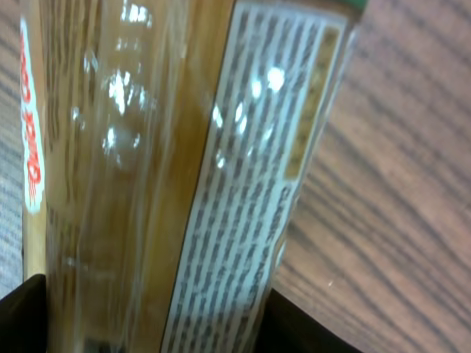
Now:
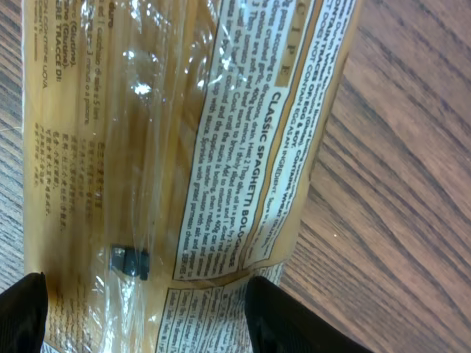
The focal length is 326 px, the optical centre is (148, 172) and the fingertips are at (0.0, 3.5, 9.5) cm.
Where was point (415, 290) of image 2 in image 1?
[416, 338]
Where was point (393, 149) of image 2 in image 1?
[385, 197]
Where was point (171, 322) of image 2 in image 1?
out of view
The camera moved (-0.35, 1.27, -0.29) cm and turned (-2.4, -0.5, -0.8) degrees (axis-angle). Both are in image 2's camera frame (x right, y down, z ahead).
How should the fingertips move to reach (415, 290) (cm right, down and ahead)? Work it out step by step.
In image 1: (416, 338)
Lens distortion: small
Without the rotation = (416, 338) rotated by (2.4, 0.5, 0.8) degrees = (413, 326)
Disparity in y = 326 - 290 = 36 px
Pixels from centre = 326 - 172 = 154 px
Depth = (focal length × move down - pixels from centre × move ahead) / disparity = (326 × 1.27 - 154 × (-0.29)) / 36 = (414.02 - (-44.66)) / 36 = 458.68 / 36 = 12.7 cm
Right of the camera = (x - centre x) × depth / focal length = (415 - 148) × 12.7 / 326 = 10.4 cm
Down from the camera = (y - centre y) × depth / focal length = (290 - 172) × 12.7 / 326 = 4.6 cm
Offset = (right, down, depth) - fingertips = (10.4, 4.6, 12.7) - (0.0, 3.5, 9.5) = (10.4, 1.1, 3.2) cm
Would the fingertips close on that exact spot? no
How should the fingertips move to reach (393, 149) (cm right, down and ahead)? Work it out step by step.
In image 1: (385, 197)
Lens distortion: small
Without the rotation = (385, 197) rotated by (2.4, 0.5, 0.8) degrees = (388, 187)
Disparity in y = 187 - 149 = 38 px
Pixels from centre = 187 - 172 = 15 px
Depth = (focal length × move down - pixels from centre × move ahead) / disparity = (326 × 1.27 - 15 × (-0.29)) / 38 = (414.02 - (-4.35)) / 38 = 418.37 / 38 = 11.0 cm
Right of the camera = (x - centre x) × depth / focal length = (393 - 148) × 11.0 / 326 = 8.3 cm
Down from the camera = (y - centre y) × depth / focal length = (149 - 172) × 11.0 / 326 = -0.8 cm
Offset = (right, down, depth) - fingertips = (8.3, -0.8, 11.0) - (0.0, 3.5, 9.5) = (8.3, -4.3, 1.5) cm
Would the fingertips close on that exact spot? no
